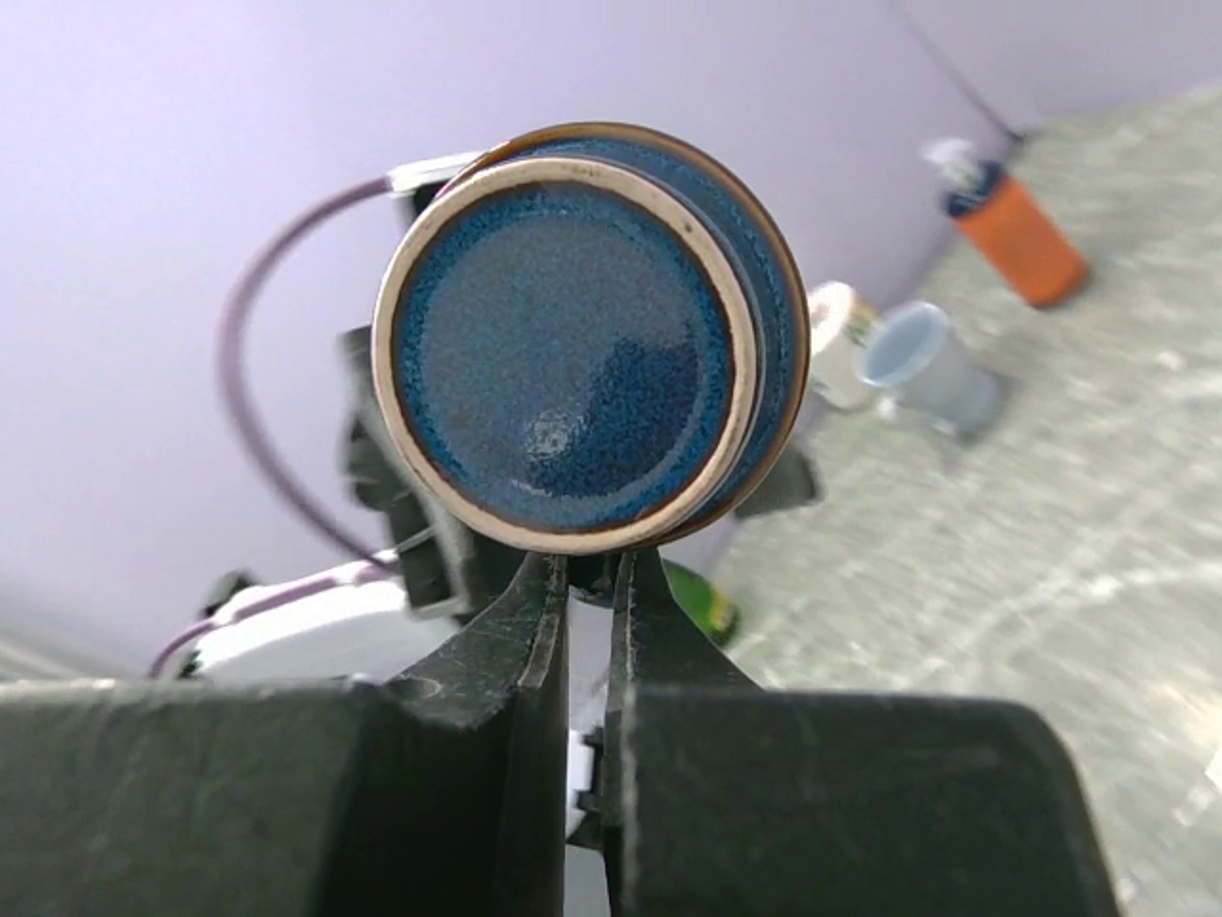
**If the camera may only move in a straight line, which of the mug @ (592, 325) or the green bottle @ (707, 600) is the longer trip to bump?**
the green bottle

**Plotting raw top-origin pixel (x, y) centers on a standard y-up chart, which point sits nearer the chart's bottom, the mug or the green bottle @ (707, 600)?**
the mug

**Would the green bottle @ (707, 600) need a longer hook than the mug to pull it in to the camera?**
yes

